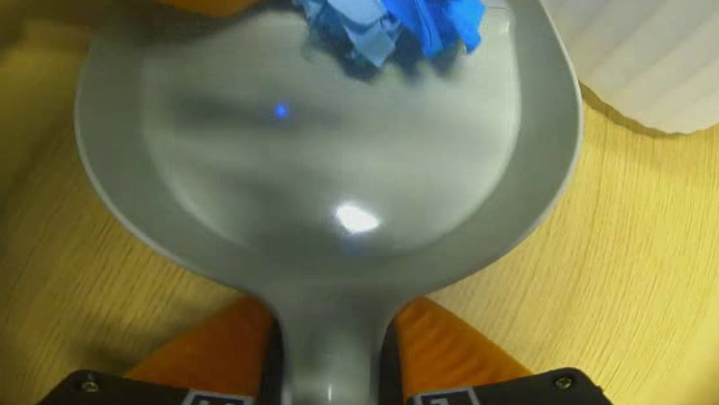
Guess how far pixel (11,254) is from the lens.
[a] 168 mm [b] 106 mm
a

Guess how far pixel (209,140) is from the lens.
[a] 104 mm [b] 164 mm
b

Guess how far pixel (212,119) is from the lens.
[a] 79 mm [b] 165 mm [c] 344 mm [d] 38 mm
b

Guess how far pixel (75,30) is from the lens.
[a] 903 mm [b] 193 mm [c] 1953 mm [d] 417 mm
b

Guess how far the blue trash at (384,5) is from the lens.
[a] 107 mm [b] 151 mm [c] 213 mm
b

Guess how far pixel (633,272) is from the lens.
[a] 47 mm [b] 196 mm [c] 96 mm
b

